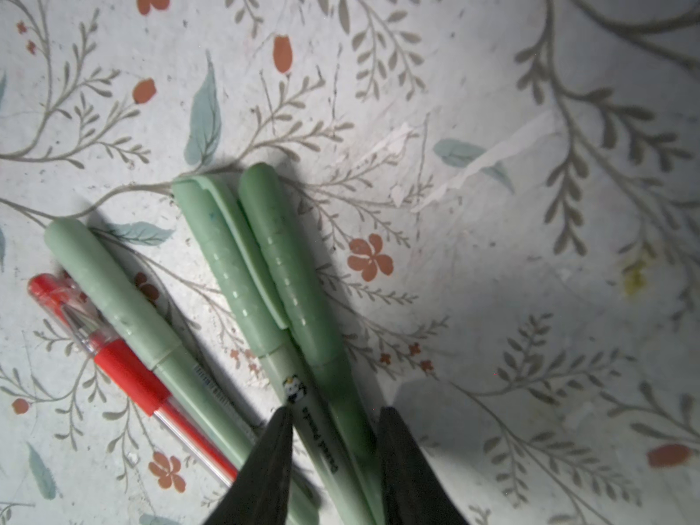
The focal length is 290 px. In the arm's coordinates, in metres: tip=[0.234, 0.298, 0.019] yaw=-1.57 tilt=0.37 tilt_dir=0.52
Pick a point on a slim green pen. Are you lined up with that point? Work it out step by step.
Slim green pen: at (274, 225)
Going straight down, the gripper lands at: (341, 425)
Offset right in the image: about -0.019 m
Offset up in the image: about 0.060 m
Image right, in the arm's axes = (cos(yaw), sin(yaw)) = (cos(-1.57), sin(-1.57)) = (0.001, -1.000)
Image up, in the arm's axes = (-sin(yaw), cos(yaw)) = (1.000, 0.001)
Move = offset right * image right + offset up * image up = -0.019 * (0.001, -1.000) + 0.060 * (1.000, 0.001) = (0.060, 0.019) m
Goal = tip + move = (0.234, 0.298) + (0.060, 0.019) = (0.294, 0.317) m
Distance to move = sqrt(0.060^2 + 0.019^2) = 0.063 m
Lined up (within 0.02 m)? 0.063 >= 0.02, so no
